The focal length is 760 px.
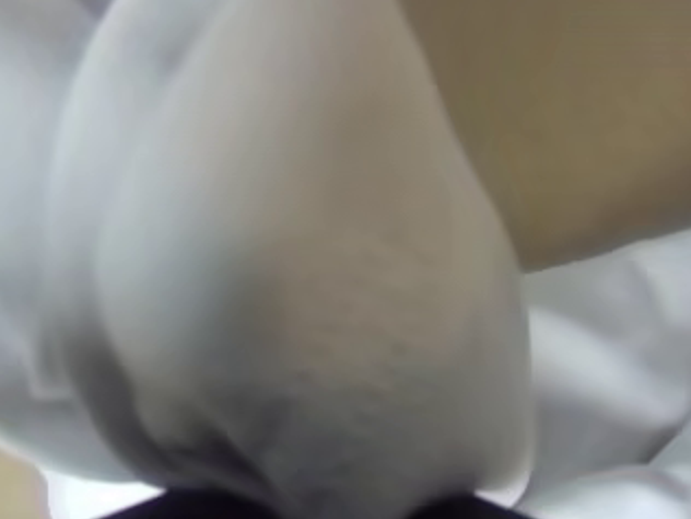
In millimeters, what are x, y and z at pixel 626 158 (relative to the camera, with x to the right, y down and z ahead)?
(145, -52, 368)

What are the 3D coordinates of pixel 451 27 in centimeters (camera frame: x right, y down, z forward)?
(5.6, -12.1, 38.0)

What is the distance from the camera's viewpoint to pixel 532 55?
386 millimetres

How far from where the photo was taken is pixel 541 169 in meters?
0.346

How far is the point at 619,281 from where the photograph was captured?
29.5 centimetres

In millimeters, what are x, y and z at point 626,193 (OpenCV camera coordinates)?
(139, -33, 355)

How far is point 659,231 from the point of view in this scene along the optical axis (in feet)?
1.146

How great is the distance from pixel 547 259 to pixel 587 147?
7.8cm

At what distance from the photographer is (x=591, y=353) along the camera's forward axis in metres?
0.273

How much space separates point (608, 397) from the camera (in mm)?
268

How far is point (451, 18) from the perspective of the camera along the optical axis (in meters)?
0.383

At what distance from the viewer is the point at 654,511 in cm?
21.6

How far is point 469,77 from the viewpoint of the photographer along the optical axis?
1.193ft
